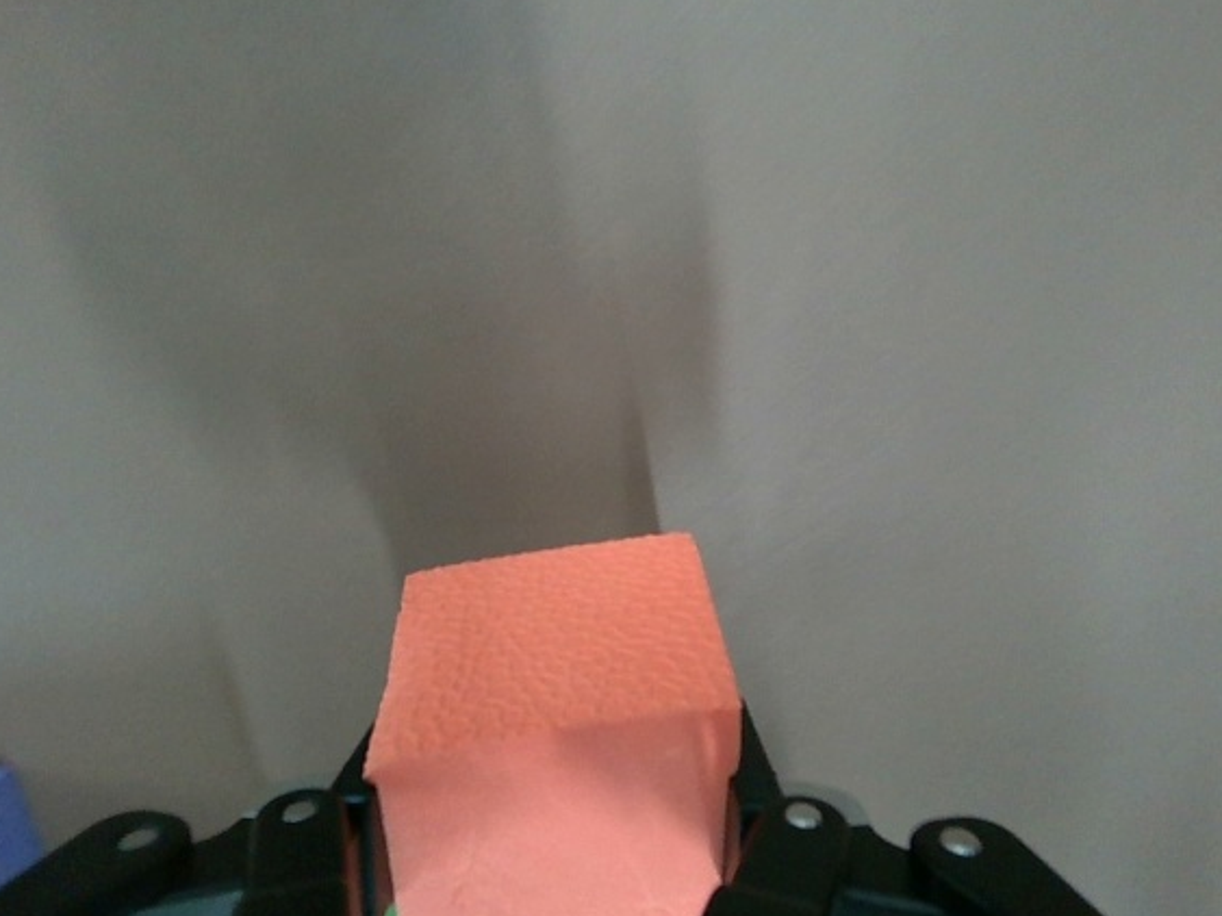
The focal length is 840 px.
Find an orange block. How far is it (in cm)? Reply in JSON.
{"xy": [554, 754], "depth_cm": 12.1}
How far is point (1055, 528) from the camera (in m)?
0.214
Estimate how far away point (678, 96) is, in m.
0.183
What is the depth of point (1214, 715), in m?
0.231
